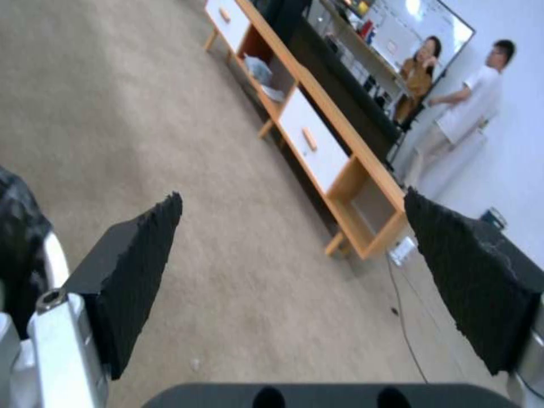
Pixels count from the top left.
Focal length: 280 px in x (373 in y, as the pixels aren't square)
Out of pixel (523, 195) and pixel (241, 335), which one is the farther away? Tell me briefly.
Farther: pixel (523, 195)

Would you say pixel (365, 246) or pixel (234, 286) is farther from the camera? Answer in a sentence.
It's pixel (365, 246).

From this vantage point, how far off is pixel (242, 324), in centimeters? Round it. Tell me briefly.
Roughly 83 centimeters from the viewpoint.

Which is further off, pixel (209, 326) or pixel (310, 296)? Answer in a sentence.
I think pixel (310, 296).

